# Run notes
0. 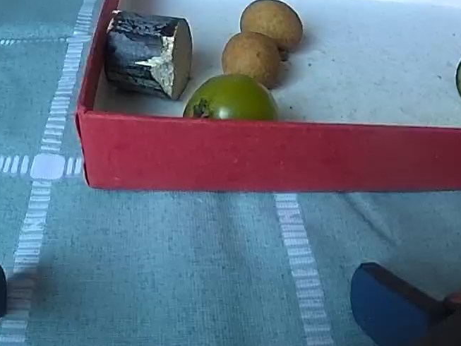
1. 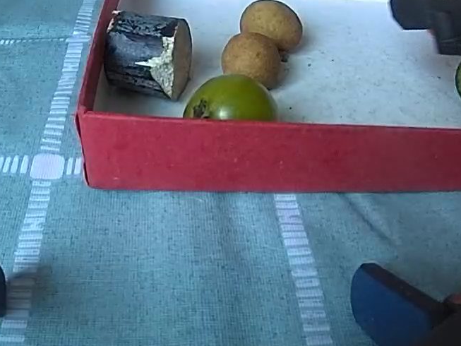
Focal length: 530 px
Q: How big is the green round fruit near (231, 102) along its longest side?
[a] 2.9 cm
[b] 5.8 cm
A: [a] 2.9 cm
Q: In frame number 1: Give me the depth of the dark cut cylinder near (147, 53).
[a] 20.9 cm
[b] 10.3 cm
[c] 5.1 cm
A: [a] 20.9 cm
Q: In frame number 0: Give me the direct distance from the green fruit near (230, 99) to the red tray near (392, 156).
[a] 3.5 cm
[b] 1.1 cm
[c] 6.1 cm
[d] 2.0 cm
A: [c] 6.1 cm
